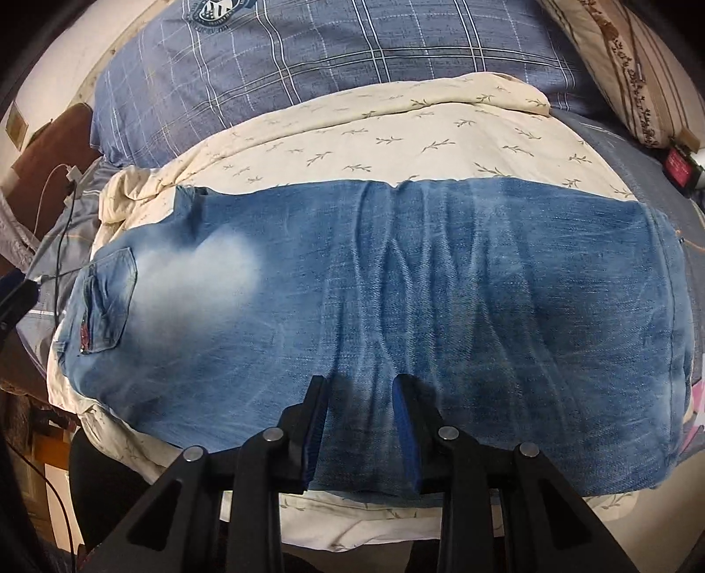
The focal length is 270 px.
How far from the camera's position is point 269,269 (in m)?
0.159

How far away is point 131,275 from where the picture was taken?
187 millimetres

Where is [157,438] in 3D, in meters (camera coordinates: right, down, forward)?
(-0.132, 0.086, 0.128)

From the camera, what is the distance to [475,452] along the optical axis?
0.064m

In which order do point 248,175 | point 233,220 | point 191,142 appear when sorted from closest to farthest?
point 233,220, point 248,175, point 191,142

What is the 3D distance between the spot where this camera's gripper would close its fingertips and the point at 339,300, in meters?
0.042

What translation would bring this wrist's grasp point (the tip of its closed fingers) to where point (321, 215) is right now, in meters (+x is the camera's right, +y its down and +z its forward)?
(-0.022, -0.092, 0.023)

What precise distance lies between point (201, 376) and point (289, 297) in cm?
7.8

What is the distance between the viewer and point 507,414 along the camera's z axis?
0.296 ft

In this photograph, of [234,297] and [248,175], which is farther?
[248,175]

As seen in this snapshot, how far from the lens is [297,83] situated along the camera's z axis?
12.48 inches

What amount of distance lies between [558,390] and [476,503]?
7.0cm

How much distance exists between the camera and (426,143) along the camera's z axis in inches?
7.08

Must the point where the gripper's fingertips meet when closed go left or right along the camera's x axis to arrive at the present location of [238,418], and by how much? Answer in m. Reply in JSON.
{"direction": "left", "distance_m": 0.066}

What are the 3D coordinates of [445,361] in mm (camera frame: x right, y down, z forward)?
(36, 21, 104)

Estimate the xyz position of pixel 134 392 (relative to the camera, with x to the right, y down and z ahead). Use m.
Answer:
(-0.166, 0.062, 0.143)

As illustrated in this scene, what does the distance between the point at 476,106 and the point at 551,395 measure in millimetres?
277

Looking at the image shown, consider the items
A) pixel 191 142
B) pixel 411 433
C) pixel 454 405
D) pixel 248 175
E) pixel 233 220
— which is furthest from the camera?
pixel 191 142

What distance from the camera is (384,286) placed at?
0.121m

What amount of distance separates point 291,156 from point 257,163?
49 millimetres

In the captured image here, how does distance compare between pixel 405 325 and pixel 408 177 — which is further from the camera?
pixel 408 177

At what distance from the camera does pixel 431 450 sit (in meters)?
0.070

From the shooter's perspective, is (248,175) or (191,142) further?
(191,142)

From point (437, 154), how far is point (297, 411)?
0.187 meters

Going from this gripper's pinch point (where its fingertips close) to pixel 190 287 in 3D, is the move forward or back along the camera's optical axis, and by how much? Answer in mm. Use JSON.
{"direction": "forward", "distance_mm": 44}

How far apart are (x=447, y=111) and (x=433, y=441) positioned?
273 mm

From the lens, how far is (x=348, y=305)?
12.6cm
